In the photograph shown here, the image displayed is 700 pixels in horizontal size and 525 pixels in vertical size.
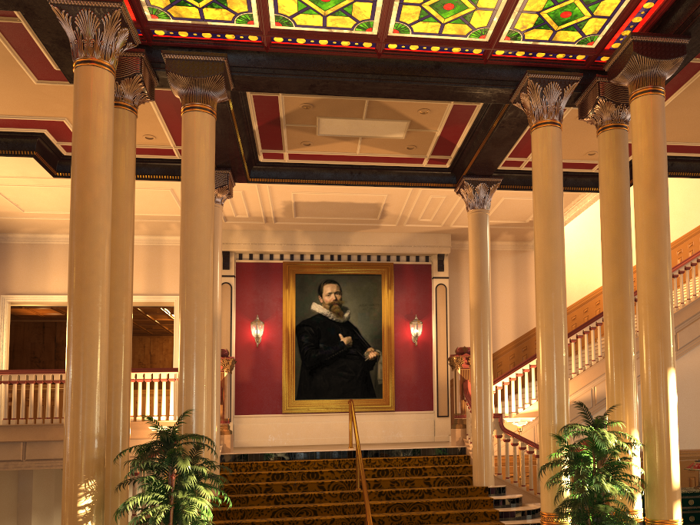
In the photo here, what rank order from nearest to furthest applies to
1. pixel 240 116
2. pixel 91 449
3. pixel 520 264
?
pixel 91 449 < pixel 240 116 < pixel 520 264

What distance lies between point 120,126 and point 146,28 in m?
1.05

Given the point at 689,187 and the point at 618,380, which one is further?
the point at 689,187

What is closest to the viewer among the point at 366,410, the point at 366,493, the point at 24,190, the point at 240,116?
the point at 366,493

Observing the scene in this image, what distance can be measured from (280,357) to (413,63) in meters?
8.52

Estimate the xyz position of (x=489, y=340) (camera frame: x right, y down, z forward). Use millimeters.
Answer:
(2255, 1226, 10528)

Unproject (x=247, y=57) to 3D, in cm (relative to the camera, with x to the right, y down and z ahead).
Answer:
(-115, -225, 808)

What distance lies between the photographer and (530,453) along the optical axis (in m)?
10.2

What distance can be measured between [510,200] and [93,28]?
863cm

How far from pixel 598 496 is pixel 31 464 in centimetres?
902

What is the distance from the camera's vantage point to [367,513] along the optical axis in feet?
26.7

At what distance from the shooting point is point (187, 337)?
708 centimetres

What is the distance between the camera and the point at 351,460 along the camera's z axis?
35.1 feet

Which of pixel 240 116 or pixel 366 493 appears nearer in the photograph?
pixel 366 493

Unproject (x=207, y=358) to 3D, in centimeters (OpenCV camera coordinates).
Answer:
(-148, 101, 710)

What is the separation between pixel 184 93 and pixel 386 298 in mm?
8627

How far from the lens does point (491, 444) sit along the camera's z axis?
1012 cm

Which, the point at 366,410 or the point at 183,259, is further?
the point at 366,410

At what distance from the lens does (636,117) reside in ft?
23.6

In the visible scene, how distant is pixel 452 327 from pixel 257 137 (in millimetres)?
7402

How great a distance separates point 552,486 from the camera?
693cm

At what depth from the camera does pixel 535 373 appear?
51.1 feet

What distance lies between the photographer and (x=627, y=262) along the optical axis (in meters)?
7.57
